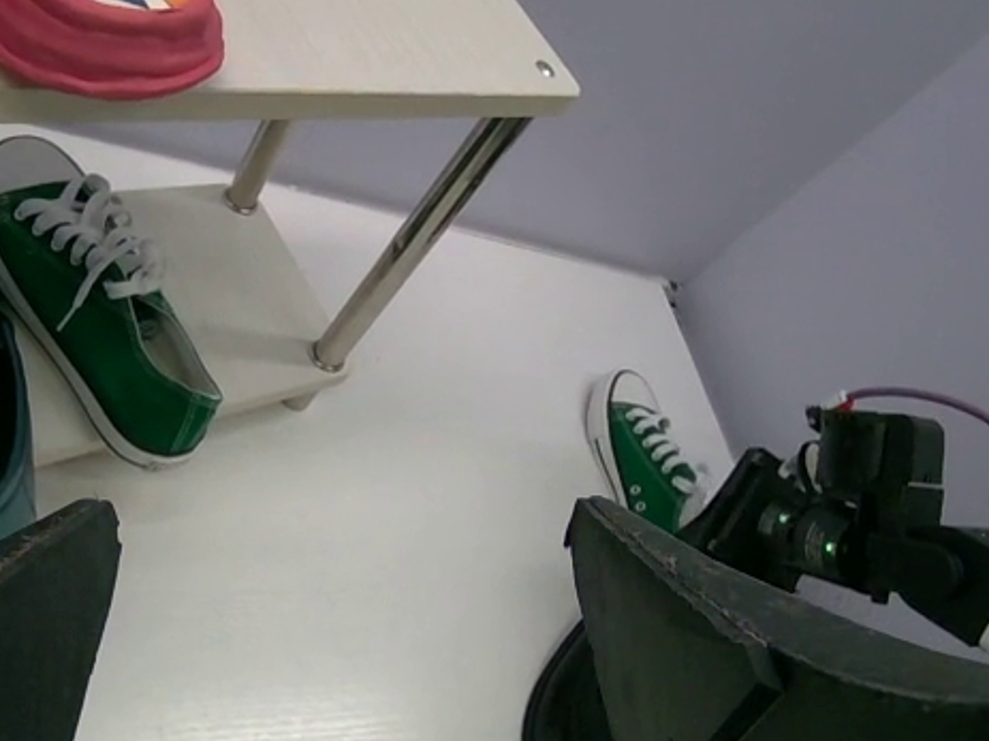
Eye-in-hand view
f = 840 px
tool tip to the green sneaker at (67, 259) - 42.8cm.
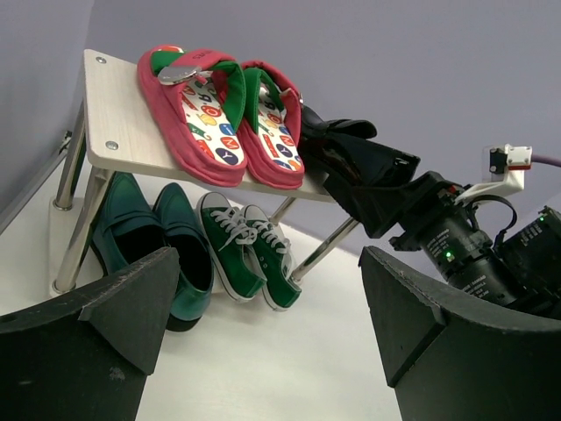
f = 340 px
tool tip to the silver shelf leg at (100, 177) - 29.0cm.
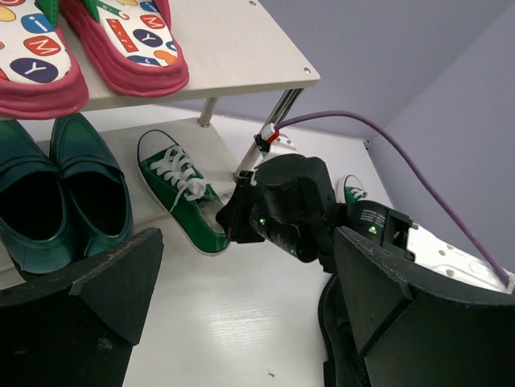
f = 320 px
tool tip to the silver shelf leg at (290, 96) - 39.0cm.
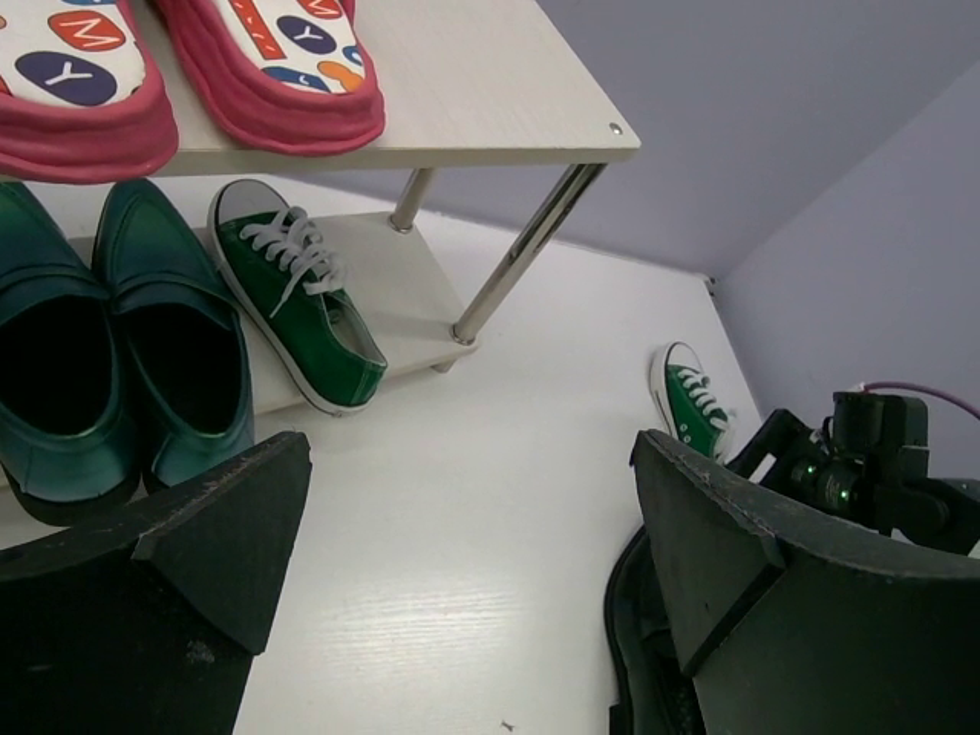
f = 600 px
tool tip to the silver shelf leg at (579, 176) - 37.5cm.
